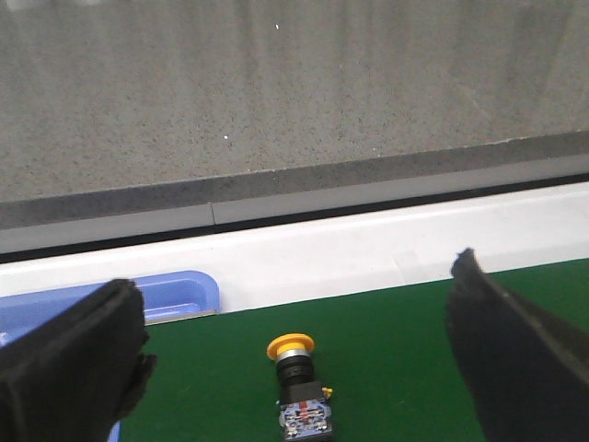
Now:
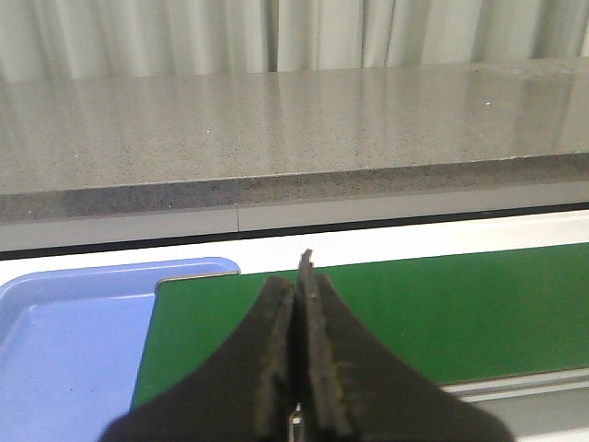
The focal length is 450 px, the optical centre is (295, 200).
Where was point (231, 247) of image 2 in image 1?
[207, 245]
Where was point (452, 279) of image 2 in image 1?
[440, 317]
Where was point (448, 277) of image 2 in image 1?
[436, 314]
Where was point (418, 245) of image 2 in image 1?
[403, 237]
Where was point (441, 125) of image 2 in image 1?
[432, 87]
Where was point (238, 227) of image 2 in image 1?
[214, 221]
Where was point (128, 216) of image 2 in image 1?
[91, 220]
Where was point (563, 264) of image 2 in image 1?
[553, 291]
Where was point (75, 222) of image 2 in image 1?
[32, 229]
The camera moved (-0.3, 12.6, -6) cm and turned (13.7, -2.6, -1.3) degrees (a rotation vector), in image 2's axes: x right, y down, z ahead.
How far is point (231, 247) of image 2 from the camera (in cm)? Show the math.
Same point in image 1: (207, 245)
Lens distortion: small
Without the rotation = (207, 245) rotated by (-13.7, 2.6, 1.3) degrees = (222, 356)
Disparity in y = 356 - 247 = 109 px
Pixels from centre = 356 - 200 = 156 px
Depth = (focal length · move down - pixels from centre · move ahead) / disparity = (450 · 12.6 - 156 · (-6)) / 109 = (5670 - (-936)) / 109 = 6606 / 109 = 60.6 cm
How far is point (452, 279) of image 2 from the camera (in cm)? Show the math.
Same point in image 1: (440, 317)
Lens distortion: small
Without the rotation = (440, 317) rotated by (-13.7, 2.6, 1.3) degrees = (475, 449)
Disparity in y = 449 - 279 = 170 px
Pixels from centre = 449 - 200 = 249 px
Depth = (focal length · move down - pixels from centre · move ahead) / disparity = (450 · 12.6 - 249 · (-6)) / 170 = (5670 - (-1494)) / 170 = 7164 / 170 = 42.1 cm
